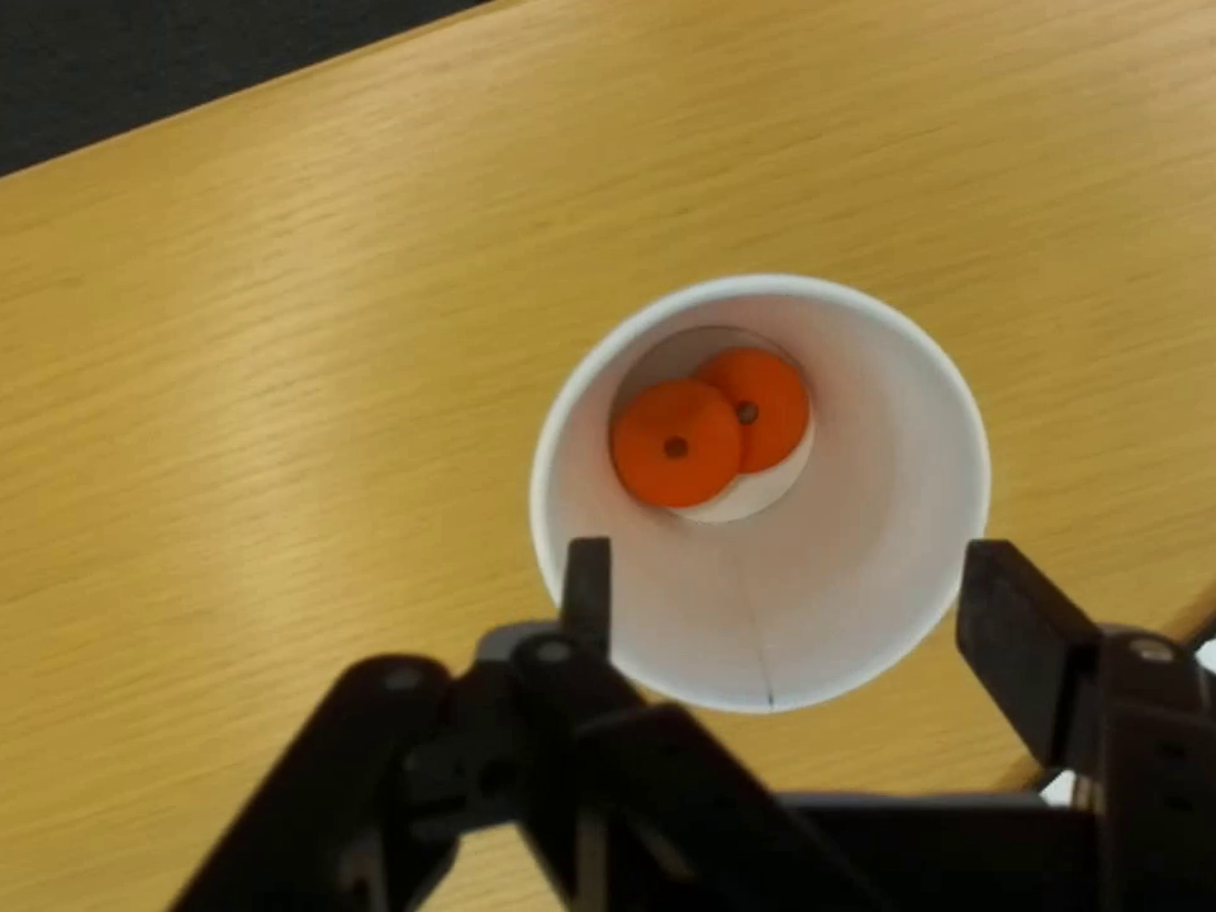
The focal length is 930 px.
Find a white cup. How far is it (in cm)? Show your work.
Location: (927, 506)
Endpoints: (609, 334), (915, 646)
Size in pixels = √((915 − 609)² + (646 − 334)²) = 437 px
Actual size ≈ 8.7 cm
Distance = focal length × actual size ÷ size in pixels = 930 × 8.7 ÷ 437 = 18.5 cm
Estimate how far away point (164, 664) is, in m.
0.305
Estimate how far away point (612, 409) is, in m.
0.275
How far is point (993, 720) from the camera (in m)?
0.301
